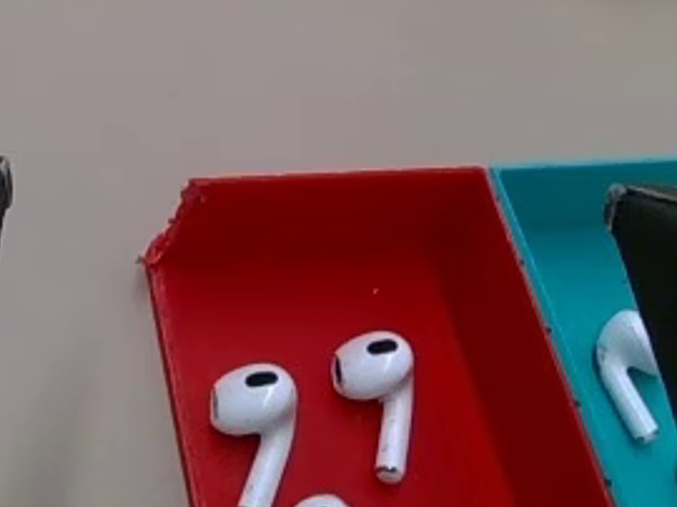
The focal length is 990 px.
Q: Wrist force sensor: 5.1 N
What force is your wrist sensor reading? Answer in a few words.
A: 5.1 N
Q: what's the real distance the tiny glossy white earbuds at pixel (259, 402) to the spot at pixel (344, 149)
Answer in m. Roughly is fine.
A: 0.08
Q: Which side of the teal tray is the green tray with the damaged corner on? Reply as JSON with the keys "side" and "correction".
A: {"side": "left", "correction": "The tray with the damaged corner is red, not green."}
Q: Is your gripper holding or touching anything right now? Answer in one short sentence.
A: No, your gripper doesn't appear to be holding anything.
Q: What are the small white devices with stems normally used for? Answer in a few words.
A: Listening to audio
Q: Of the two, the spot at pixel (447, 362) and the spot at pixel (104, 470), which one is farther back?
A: spot at pixel (447, 362)
